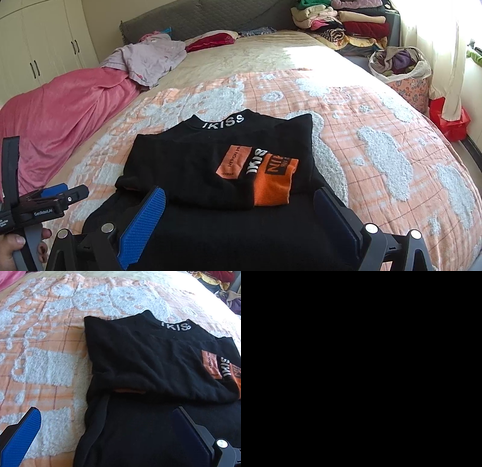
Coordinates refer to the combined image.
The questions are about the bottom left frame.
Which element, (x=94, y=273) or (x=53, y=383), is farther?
(x=94, y=273)

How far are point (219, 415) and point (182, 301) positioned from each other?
0.480 metres

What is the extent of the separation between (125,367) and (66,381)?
0.290 feet

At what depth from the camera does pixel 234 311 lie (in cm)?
122.8

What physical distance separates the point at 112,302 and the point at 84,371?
0.840 feet

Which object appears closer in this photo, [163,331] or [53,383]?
[53,383]

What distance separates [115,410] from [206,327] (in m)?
0.406

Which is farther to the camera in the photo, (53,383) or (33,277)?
(33,277)

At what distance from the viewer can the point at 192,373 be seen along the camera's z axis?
10.38 inches

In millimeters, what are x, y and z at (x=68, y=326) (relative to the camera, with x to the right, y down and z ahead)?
(-104, -87, 306)

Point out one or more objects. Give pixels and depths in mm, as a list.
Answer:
- black sweater (152, 387): 214 mm
- orange-and-white bedspread (13, 365): 222 mm

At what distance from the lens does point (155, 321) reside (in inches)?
13.90

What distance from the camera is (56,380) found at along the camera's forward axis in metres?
0.225

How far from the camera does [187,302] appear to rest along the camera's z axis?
552 millimetres

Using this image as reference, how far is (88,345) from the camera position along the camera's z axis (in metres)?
0.259

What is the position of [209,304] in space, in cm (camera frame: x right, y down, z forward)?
(40.2, -28.0, 60.4)

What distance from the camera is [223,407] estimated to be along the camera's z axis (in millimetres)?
234

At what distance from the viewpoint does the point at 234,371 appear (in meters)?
0.290
